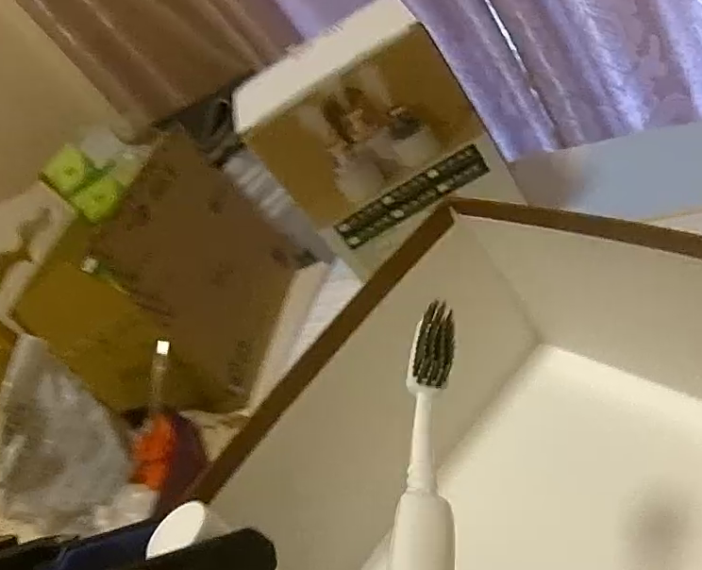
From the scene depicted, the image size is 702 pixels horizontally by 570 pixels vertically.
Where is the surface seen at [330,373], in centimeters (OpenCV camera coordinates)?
(-1.0, 4.3, 34.7)

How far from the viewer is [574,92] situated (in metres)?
1.371

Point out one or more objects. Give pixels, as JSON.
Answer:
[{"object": "white toothbrush", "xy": [423, 480]}]

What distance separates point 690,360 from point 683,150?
240 mm

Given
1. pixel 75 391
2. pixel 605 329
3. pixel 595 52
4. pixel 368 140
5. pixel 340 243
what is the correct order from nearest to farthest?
pixel 605 329
pixel 368 140
pixel 340 243
pixel 75 391
pixel 595 52

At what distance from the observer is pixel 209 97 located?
156.6cm

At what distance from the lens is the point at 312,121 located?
44.2 centimetres

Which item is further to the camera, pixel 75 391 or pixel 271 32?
pixel 271 32

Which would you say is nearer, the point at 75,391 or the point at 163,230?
the point at 75,391

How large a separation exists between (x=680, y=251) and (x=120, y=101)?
71.11 inches

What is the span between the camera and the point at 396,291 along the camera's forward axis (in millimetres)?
358

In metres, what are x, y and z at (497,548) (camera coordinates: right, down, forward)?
(0.074, 0.132, 0.334)

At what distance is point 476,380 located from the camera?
39.7 cm

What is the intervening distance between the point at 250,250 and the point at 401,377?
1.050 meters

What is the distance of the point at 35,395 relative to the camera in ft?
3.453

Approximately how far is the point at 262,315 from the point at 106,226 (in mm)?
370

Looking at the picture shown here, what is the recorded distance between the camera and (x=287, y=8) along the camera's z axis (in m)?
1.468

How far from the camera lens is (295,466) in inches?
13.51
